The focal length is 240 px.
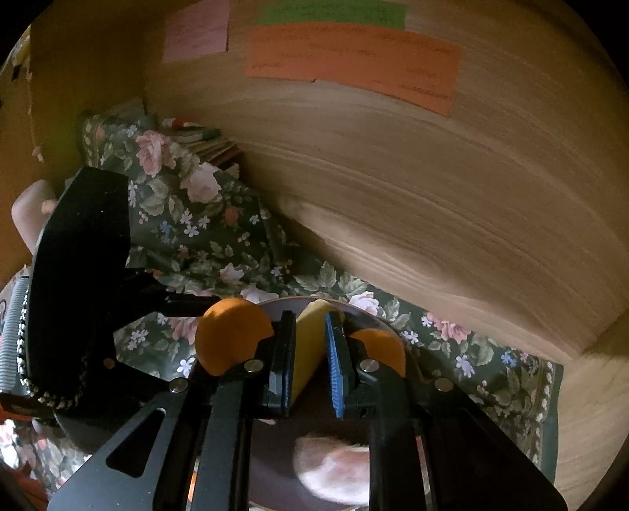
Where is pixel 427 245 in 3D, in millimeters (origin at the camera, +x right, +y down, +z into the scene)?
(116, -15, 218)

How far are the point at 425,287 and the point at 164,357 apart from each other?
27.8 cm

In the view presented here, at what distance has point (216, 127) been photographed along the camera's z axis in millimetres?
267

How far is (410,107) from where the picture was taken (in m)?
0.15

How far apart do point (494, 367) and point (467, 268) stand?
4.87 inches

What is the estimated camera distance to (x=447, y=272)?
221 mm

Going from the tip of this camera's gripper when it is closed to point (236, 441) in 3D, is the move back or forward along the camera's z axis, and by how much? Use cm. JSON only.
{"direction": "back", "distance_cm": 8.2}

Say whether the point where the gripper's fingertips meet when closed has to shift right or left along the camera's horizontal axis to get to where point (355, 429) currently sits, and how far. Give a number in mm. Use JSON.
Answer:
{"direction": "right", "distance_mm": 36}

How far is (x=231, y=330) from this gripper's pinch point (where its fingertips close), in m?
0.06

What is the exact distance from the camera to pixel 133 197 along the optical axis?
0.690ft

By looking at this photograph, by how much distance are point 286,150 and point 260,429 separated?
0.866ft

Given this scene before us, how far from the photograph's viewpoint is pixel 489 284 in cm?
19.8

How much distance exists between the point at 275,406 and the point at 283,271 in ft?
0.66

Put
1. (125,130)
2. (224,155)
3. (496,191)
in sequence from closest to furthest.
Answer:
(496,191) → (125,130) → (224,155)

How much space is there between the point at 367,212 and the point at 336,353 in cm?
17.7

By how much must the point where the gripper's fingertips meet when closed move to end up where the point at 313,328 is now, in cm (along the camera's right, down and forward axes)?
(0.3, 1.8, 5.7)

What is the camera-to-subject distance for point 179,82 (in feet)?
0.79

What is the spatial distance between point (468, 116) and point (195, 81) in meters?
0.32

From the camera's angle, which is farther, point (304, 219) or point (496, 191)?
point (304, 219)

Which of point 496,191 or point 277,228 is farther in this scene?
point 277,228

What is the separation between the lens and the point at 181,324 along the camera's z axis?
213 mm

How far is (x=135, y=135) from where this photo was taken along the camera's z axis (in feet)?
0.58

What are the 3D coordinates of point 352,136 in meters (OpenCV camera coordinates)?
(0.039, -0.111, 0.196)

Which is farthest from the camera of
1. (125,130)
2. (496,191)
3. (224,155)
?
(224,155)

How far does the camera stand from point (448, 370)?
0.645 feet

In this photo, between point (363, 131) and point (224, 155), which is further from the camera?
point (224, 155)

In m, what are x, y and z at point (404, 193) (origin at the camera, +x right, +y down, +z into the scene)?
(0.087, -0.060, 0.203)
